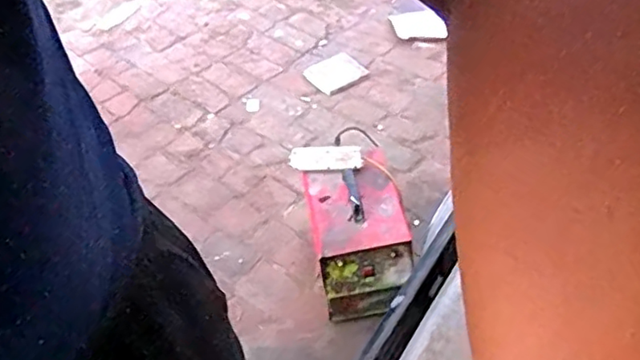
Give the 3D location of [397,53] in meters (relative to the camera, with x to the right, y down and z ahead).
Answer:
(0.296, -0.485, 2.298)

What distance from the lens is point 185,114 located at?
2126 mm

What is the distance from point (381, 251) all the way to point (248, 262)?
17.32 inches

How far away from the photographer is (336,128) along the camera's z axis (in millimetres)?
2035

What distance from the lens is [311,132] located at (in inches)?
79.52

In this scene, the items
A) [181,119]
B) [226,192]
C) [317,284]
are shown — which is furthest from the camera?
[181,119]

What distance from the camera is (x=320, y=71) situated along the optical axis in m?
2.250

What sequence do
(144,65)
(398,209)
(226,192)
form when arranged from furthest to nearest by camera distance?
(144,65)
(226,192)
(398,209)

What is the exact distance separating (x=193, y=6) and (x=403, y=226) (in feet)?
5.358

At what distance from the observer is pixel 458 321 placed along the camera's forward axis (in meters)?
0.224

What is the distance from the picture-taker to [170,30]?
253.4cm

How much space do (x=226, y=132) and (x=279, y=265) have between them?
0.584 m

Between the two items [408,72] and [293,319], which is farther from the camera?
[408,72]

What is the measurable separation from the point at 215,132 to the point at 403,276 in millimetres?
921

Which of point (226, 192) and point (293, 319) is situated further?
point (226, 192)

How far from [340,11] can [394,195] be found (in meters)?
1.316

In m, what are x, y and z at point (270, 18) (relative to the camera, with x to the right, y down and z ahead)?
(-0.209, -0.674, 2.504)

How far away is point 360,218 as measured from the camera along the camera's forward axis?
1383mm

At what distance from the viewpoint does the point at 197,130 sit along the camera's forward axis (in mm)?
2054

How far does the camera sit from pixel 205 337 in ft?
2.060

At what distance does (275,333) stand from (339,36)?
1.337 m

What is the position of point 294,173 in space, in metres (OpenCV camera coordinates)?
(-0.080, -0.019, 1.853)
